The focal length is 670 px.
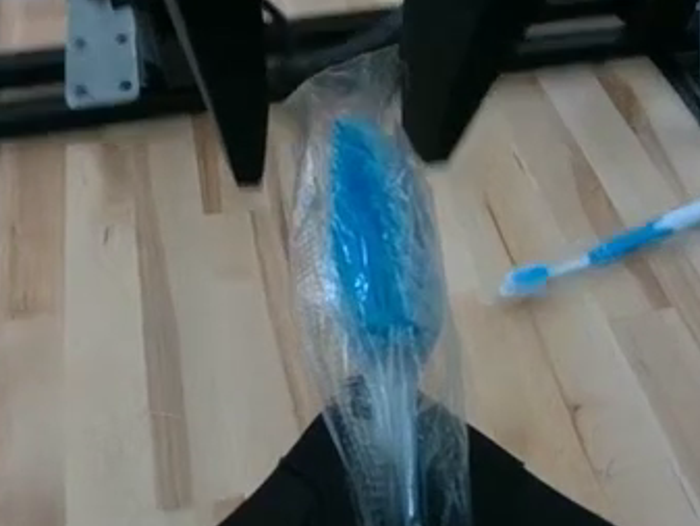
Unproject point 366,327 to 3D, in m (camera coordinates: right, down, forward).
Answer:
(0.002, 0.007, 0.070)

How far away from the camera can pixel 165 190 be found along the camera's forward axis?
43.9 cm

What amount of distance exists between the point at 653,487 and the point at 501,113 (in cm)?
27.7

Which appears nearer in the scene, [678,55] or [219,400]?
[219,400]

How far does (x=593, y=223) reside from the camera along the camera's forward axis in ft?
1.451

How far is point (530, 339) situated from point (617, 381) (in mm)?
51

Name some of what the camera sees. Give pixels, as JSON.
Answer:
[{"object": "clear wrapper", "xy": [366, 246]}]

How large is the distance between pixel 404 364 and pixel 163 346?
0.323 metres

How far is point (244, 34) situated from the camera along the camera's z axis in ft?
0.286

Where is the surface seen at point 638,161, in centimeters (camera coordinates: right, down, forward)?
(20.0, -7.0, 47.9)

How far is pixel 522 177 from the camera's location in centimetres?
46.3

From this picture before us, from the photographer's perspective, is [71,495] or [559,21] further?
[559,21]

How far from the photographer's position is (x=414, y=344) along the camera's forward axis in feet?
0.235

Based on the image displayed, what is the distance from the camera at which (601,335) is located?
0.391 m

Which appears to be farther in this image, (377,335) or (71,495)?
(71,495)

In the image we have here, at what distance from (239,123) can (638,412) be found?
0.333 metres

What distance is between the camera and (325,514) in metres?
0.063

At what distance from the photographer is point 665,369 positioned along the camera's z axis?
0.381 meters
